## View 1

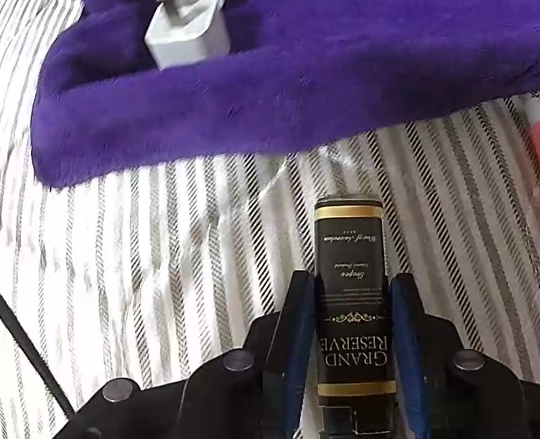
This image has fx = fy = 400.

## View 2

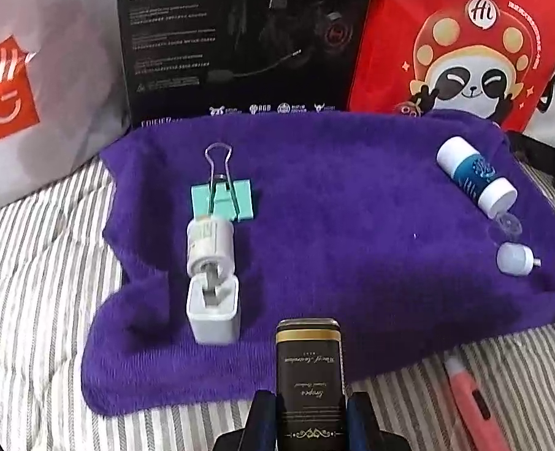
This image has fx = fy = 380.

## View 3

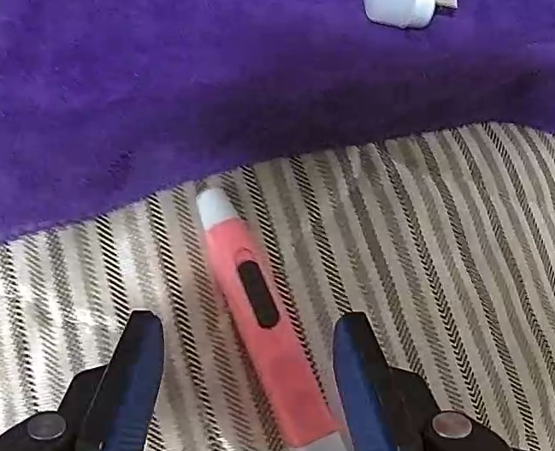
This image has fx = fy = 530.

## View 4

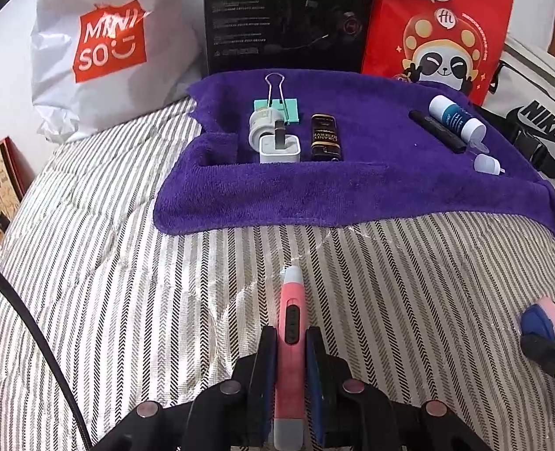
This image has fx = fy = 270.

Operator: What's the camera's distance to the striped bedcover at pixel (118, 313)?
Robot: Its depth is about 126 millimeters.
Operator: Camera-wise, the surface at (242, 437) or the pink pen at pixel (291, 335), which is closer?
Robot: The closer one is the surface at (242, 437).
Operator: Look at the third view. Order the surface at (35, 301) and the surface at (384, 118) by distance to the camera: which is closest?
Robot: The surface at (35, 301) is closest.
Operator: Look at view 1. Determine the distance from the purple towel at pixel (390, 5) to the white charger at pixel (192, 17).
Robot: Best guess: 93 millimeters.
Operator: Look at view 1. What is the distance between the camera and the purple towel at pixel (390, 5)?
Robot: The camera is 161 millimeters from the purple towel at pixel (390, 5).
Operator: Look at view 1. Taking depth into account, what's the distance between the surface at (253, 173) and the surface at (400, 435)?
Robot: I get 103 millimeters.
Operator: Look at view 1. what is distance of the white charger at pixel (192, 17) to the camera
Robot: I'd estimate 135 millimeters.
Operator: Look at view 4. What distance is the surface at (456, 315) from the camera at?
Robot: Close to 125 millimeters.
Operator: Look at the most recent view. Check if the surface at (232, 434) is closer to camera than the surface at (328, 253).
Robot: Yep
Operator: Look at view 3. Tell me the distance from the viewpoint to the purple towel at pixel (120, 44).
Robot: 168 millimeters from the camera.
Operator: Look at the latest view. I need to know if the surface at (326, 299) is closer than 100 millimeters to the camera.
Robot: Nope
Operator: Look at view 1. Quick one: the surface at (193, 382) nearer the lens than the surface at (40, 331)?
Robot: Yep
